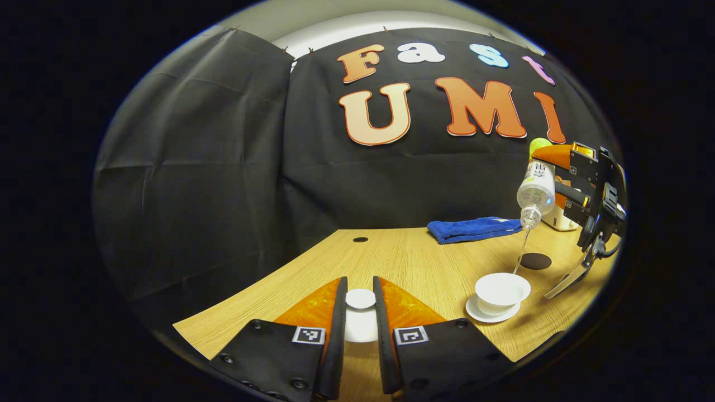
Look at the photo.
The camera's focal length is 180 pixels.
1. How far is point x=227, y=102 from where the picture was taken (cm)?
44.2 cm
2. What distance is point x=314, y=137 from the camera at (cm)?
76.2 cm
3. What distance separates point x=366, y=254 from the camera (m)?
0.513 m
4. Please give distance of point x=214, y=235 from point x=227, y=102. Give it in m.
0.566 m
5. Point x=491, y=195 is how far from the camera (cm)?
56.7 cm
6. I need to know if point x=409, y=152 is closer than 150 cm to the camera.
yes
